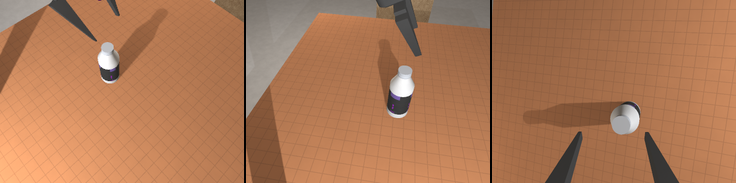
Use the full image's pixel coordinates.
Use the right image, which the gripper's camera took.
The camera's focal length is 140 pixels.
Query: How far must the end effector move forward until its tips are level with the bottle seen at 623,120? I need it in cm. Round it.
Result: ~7 centimeters
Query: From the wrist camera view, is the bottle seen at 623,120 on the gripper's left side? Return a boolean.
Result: False
